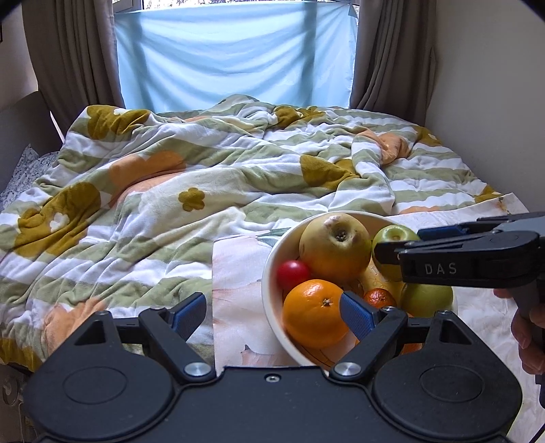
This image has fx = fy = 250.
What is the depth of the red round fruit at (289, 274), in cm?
22.8
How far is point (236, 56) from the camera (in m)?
1.070
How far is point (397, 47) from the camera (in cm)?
94.4
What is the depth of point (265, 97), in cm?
126.6
